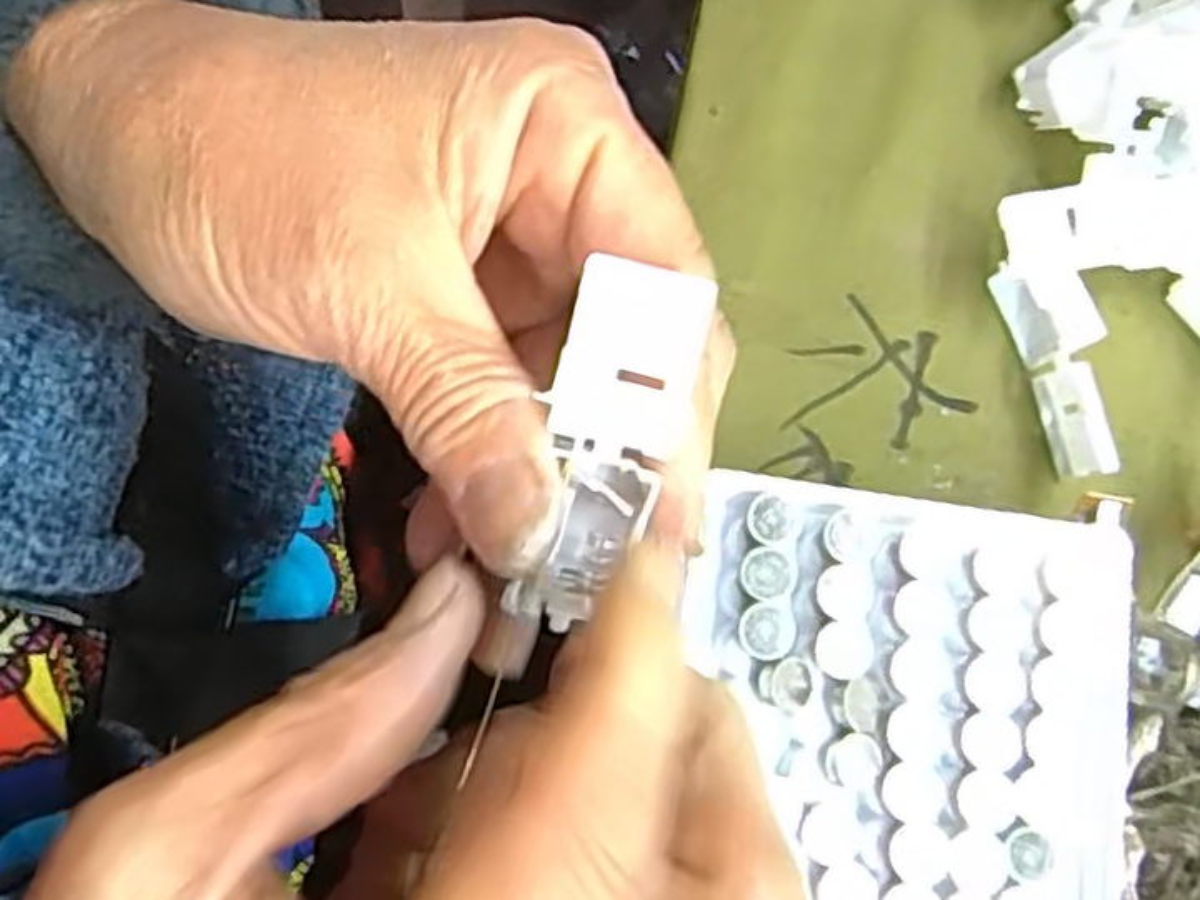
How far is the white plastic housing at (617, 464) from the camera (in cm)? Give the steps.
Edge pixels: (673, 269), (549, 630)
Physical size ≈ 5.8 cm
Size in the image = √((673 - 549)² + (630 - 269)²) = 382 px
Focal length ≈ 1090 px
Distance = focal length × physical size / size in the image = 1090 × 5.8 / 382 = 16.5 cm
